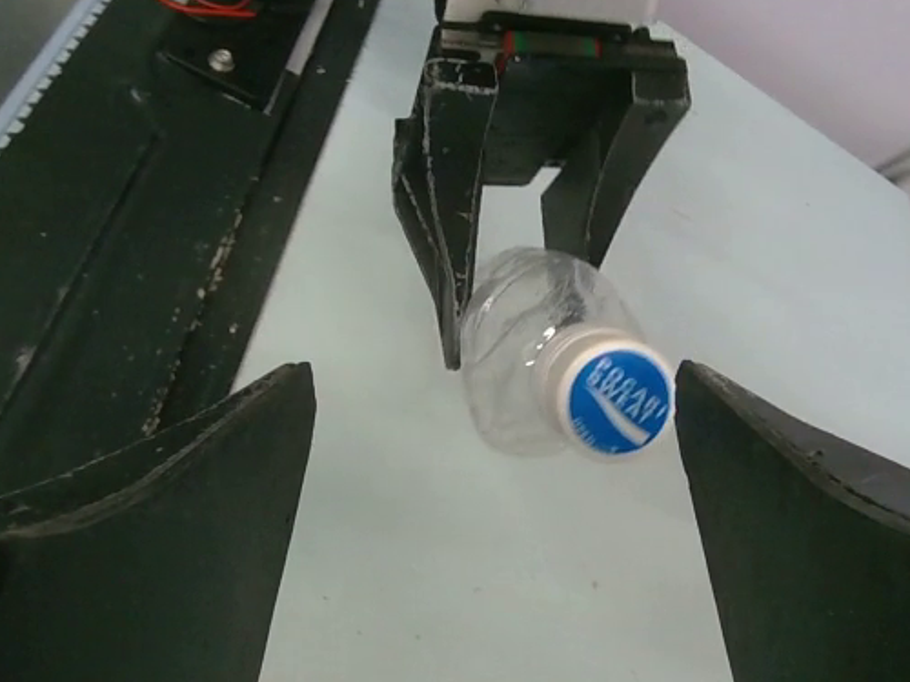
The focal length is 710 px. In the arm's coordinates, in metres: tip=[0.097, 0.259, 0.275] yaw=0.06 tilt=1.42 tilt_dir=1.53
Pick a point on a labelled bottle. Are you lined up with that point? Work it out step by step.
Labelled bottle: pixel (559, 370)
Where the gripper would land, going straight down: (211, 551)
Error right in the image ≈ 0.024 m
Error up in the image ≈ 0.010 m
Image right, in the arm's axes = (cos(yaw), sin(yaw)) = (cos(0.06), sin(0.06)) = (0.998, 0.060)
Image up, in the arm's axes = (-sin(yaw), cos(yaw)) = (-0.060, 0.998)
Move = error right · image right + error up · image up = 0.024 · (0.998, 0.060) + 0.010 · (-0.060, 0.998) = (0.023, 0.011) m
Goal = tip + move = (0.097, 0.259) + (0.023, 0.011) = (0.120, 0.270) m
Distance to move = √(0.023² + 0.011²) = 0.025 m
Lined up (within 0.02 m)? 0.025 ≥ 0.02, so no
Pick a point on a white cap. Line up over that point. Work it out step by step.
White cap: pixel (605, 384)
Where the gripper would land, going straight down: (211, 551)
Error right in the image ≈ 0.030 m
Error up in the image ≈ 0.004 m
Image right, in the arm's axes = (cos(yaw), sin(yaw)) = (cos(0.06), sin(0.06)) = (0.998, 0.060)
Image up, in the arm's axes = (-sin(yaw), cos(yaw)) = (-0.060, 0.998)
Move = error right · image right + error up · image up = 0.030 · (0.998, 0.060) + 0.004 · (-0.060, 0.998) = (0.030, 0.006) m
Goal = tip + move = (0.097, 0.259) + (0.030, 0.006) = (0.127, 0.265) m
Distance to move = √(0.030² + 0.006²) = 0.031 m
Lined up before moving (within 0.02 m)? 0.031 ≥ 0.02, so no
